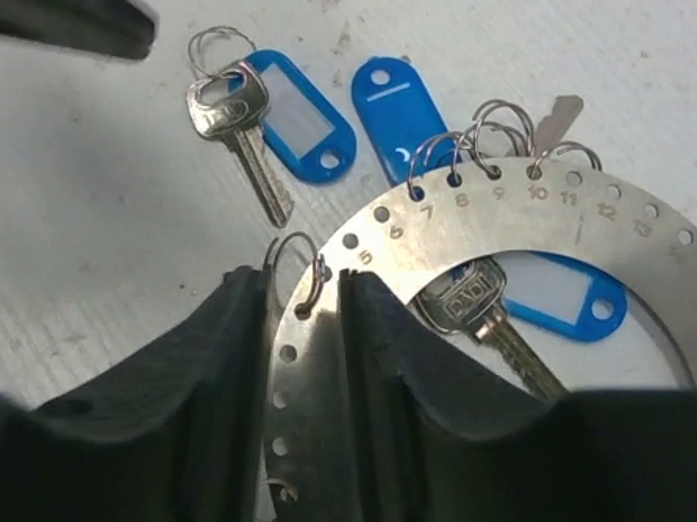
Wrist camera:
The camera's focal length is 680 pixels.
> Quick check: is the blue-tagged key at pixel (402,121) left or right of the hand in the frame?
right
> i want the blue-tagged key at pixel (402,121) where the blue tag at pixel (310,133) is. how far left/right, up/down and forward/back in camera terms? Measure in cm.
2.8 cm left, 0.4 cm down, 0.0 cm back
